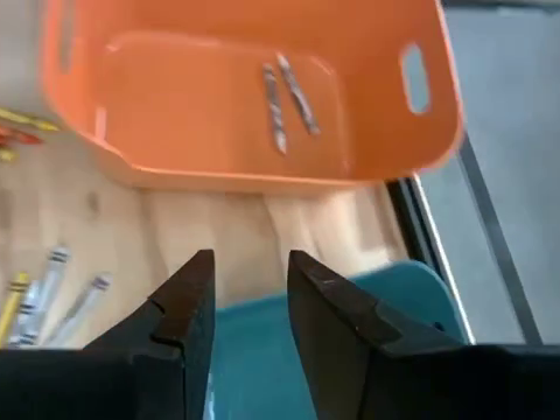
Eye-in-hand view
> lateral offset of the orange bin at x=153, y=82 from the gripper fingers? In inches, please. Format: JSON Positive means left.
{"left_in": 3}
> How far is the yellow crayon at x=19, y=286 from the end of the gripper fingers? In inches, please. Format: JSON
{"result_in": 9}
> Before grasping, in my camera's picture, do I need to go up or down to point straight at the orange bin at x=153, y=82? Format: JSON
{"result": "up"}
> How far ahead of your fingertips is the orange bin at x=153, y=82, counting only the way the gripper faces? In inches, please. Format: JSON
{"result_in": 11}
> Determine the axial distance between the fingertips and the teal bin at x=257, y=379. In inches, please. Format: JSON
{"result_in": 5}
